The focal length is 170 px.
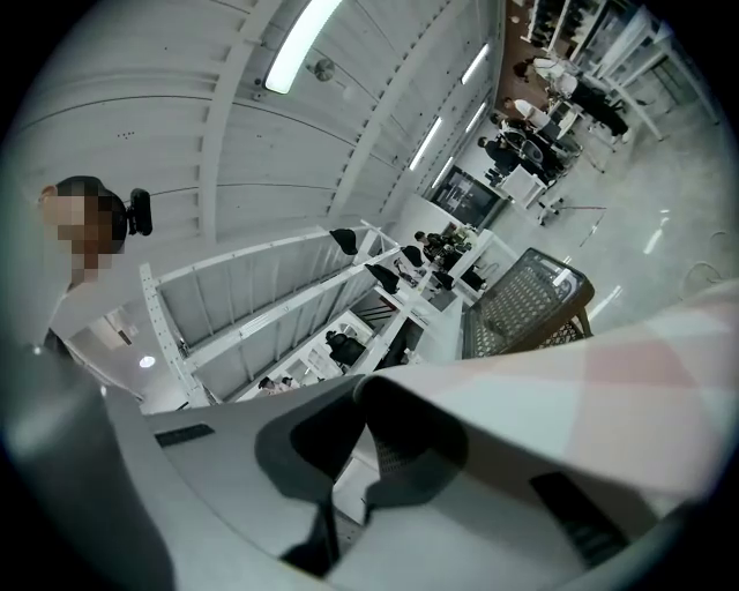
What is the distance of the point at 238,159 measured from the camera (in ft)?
3.546

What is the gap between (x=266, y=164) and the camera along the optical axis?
1.290 meters

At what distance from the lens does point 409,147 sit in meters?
2.160

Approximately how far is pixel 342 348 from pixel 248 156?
2.171 metres

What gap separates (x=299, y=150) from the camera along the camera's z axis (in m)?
1.387

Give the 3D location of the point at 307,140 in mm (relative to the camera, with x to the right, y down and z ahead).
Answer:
(-630, -1544, 1342)

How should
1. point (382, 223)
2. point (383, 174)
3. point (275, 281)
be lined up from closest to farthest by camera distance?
1. point (275, 281)
2. point (383, 174)
3. point (382, 223)

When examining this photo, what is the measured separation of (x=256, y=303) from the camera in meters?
1.127

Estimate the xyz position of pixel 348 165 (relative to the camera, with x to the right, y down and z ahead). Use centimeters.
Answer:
(-28.4, -161.9, 188.1)

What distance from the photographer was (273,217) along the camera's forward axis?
1797mm

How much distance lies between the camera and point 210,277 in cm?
72.3

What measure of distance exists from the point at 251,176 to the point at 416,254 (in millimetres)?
1815

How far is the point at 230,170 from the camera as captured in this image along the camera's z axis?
1.100 meters

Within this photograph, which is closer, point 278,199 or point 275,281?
point 275,281

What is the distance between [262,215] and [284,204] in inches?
11.05

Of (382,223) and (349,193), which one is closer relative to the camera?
(349,193)

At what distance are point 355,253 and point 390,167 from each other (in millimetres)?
1986
